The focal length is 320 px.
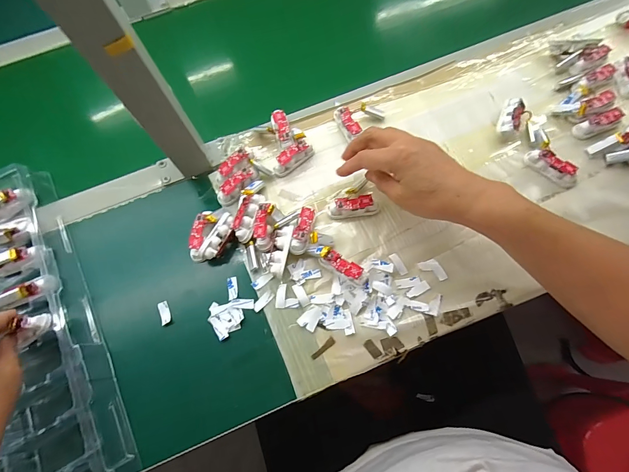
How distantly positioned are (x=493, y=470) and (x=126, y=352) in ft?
1.323

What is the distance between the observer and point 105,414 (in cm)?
32.2

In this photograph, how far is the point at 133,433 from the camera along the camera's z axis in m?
0.318

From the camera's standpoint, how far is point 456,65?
1.569 feet

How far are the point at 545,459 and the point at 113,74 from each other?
0.592 metres

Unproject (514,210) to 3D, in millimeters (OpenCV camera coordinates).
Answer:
(169, -22, 271)

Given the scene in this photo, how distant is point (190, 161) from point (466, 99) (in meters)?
0.380

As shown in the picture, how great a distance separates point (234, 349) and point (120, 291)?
156mm

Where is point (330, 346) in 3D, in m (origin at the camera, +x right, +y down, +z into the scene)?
(0.017, 0.117, 0.339)

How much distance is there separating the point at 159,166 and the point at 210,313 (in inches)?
8.46

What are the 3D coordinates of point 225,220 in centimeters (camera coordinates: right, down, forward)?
(-10.6, -1.9, 38.2)

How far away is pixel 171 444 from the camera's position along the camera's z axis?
0.314 m

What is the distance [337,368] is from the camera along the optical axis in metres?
0.332

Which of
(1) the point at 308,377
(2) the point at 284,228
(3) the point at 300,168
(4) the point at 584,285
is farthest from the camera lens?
(3) the point at 300,168

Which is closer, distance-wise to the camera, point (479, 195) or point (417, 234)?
point (479, 195)

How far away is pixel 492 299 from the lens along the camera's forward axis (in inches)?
13.57

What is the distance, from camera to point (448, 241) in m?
0.372

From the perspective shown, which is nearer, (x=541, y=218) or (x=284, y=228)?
(x=541, y=218)

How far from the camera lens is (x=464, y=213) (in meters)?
0.291

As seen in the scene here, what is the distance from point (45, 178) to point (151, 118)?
0.212 metres

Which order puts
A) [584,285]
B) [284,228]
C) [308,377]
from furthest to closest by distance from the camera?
[284,228]
[308,377]
[584,285]

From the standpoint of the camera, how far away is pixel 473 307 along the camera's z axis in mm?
344
